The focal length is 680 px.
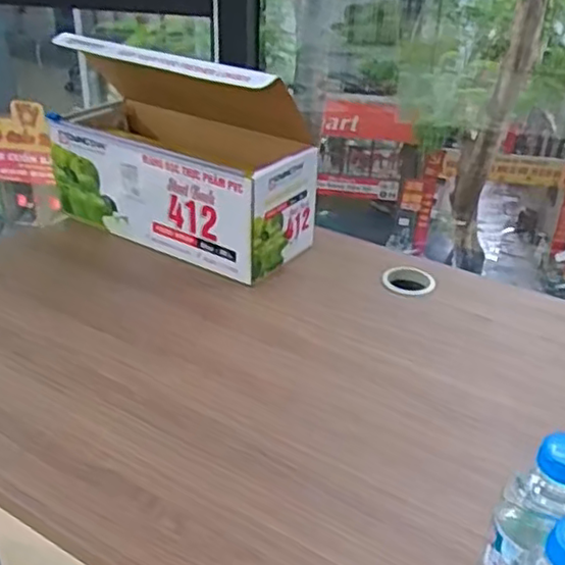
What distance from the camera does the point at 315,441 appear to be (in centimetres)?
62.6

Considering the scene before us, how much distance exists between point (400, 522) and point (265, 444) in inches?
5.61

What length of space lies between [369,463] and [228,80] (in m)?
0.457

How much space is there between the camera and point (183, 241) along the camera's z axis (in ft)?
2.889

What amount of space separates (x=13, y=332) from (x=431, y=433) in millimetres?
441

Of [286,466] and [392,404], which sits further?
[392,404]

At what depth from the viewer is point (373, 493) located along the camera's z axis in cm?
56.5

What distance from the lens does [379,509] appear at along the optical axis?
0.548 metres

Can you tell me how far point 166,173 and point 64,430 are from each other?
15.01 inches

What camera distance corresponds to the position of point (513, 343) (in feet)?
2.468

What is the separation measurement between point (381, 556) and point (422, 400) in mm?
204

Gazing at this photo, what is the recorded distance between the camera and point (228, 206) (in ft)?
2.666

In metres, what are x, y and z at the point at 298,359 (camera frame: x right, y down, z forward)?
(0.018, 0.085, 0.747)

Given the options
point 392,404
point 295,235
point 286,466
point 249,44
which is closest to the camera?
point 286,466

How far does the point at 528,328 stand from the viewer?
0.773 metres

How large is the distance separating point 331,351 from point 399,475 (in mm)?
205

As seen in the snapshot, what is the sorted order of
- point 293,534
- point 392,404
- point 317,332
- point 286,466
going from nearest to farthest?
1. point 293,534
2. point 286,466
3. point 392,404
4. point 317,332

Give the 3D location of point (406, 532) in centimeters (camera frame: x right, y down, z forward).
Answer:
(9.8, 19.9, 53.0)

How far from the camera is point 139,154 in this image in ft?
2.823

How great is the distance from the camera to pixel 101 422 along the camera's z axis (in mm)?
591

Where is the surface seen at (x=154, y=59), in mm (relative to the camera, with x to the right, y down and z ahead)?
(-150, -260, 799)

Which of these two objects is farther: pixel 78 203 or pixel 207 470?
pixel 78 203

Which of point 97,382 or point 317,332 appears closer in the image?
point 97,382
